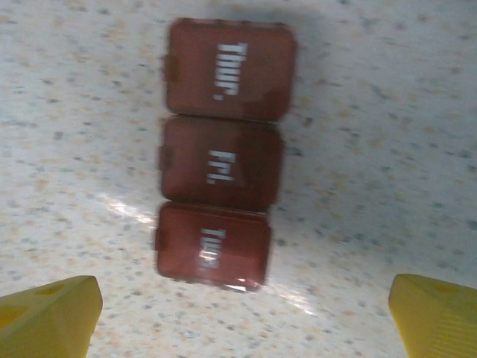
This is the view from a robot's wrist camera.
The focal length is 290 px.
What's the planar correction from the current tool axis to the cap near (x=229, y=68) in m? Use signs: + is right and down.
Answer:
-0.005, -0.064
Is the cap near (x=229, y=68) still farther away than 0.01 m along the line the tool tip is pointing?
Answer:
yes
